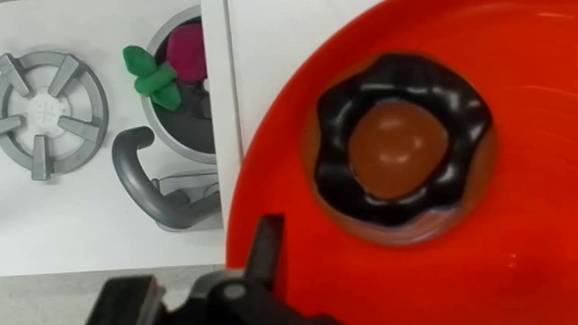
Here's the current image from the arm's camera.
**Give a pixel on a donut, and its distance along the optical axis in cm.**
(398, 149), 16.5 centimeters

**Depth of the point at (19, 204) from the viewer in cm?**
65.9 centimeters

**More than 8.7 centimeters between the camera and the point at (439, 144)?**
Yes

